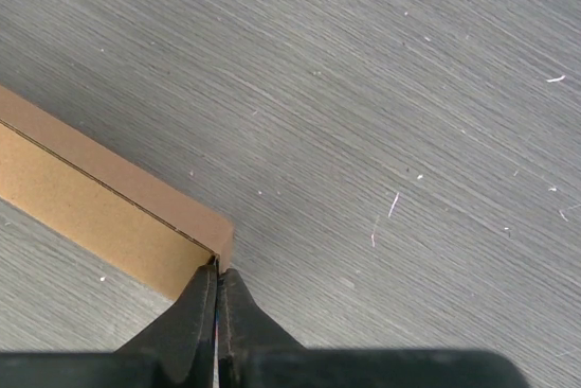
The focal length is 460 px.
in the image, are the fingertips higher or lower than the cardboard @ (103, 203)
Lower.
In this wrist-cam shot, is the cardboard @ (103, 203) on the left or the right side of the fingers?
Left.
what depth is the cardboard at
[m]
0.149 m.
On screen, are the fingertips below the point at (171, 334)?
No.
